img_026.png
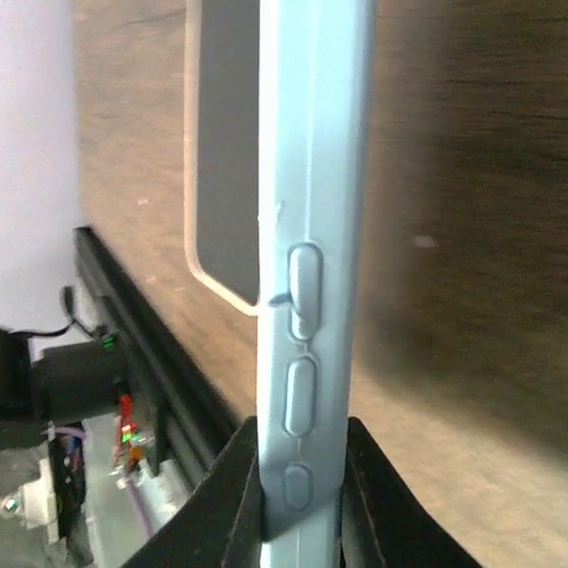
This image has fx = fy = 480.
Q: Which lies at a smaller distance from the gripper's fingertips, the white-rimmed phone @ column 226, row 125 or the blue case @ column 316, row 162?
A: The blue case
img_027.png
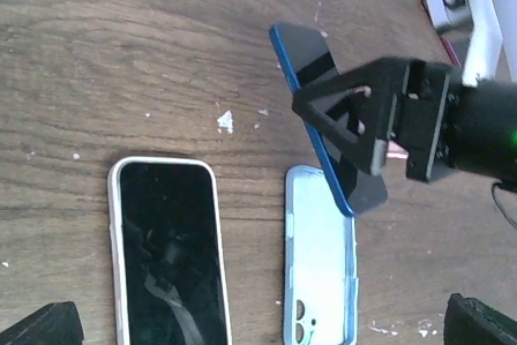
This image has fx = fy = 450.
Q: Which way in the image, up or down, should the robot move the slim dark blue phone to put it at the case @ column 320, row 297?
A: Down
